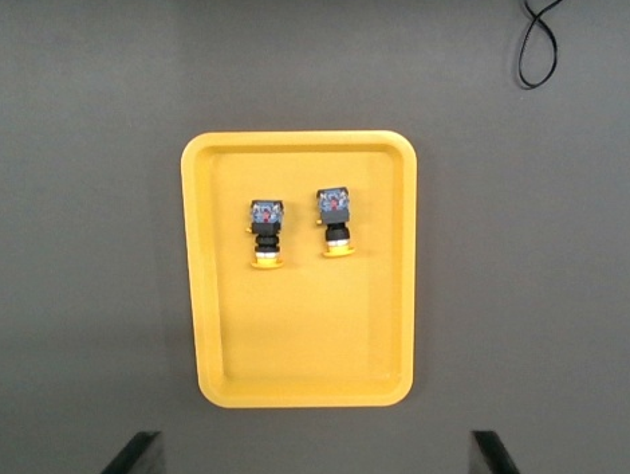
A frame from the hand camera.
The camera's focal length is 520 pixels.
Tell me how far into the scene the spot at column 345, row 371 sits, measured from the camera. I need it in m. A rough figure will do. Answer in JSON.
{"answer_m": 0.66}
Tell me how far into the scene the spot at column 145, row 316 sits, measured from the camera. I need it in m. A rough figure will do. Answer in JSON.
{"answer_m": 0.66}
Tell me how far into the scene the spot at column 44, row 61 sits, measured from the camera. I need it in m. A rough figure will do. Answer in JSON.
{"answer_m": 0.62}
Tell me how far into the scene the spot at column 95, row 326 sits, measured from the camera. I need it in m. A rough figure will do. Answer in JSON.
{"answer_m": 0.67}
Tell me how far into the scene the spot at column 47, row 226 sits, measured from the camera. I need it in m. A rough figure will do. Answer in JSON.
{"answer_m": 0.65}
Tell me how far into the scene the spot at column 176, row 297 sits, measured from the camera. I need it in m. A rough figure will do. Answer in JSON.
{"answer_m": 0.66}
